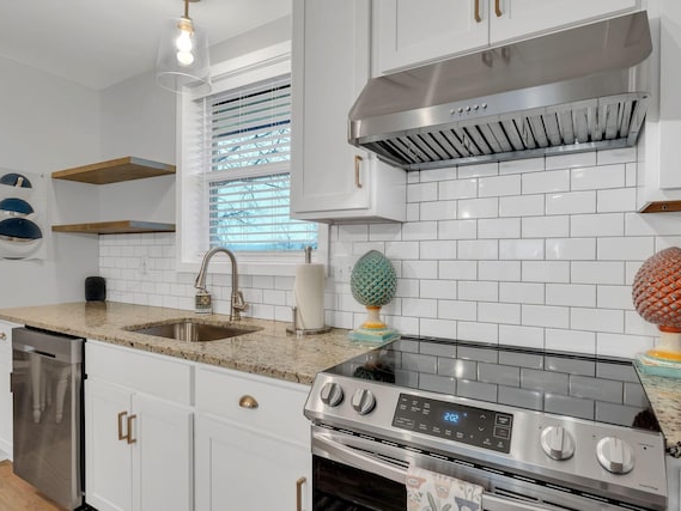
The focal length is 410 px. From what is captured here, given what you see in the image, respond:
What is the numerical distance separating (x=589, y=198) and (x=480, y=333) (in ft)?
2.02

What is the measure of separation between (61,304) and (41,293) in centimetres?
14

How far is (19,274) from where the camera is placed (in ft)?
9.07

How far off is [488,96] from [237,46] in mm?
1799

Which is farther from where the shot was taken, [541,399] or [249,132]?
[249,132]

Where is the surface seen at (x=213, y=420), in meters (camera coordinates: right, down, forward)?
(-0.44, 0.58, 1.47)

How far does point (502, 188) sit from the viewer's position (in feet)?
5.06

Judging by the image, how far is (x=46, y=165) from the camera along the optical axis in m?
2.90

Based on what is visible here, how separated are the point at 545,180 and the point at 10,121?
3.17 m

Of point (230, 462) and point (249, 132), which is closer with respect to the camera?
point (230, 462)

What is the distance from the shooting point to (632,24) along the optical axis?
101 cm

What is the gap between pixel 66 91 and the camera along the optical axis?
2.99m

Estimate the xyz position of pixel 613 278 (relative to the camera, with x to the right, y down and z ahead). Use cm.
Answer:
(91, 8, 135)

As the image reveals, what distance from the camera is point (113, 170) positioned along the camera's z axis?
264cm

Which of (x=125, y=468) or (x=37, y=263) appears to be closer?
(x=125, y=468)

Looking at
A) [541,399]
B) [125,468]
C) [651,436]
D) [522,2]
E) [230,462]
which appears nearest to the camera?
[651,436]

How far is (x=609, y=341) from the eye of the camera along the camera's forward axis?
136cm

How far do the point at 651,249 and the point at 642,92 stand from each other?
0.60 meters

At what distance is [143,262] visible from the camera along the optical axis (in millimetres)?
2850

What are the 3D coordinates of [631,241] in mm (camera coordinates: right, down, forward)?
(951, -47, 1322)

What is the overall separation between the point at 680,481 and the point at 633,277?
27.9 inches

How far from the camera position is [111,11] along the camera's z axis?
2147 mm

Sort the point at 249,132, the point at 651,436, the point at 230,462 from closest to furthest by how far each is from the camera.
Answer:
the point at 651,436 → the point at 230,462 → the point at 249,132
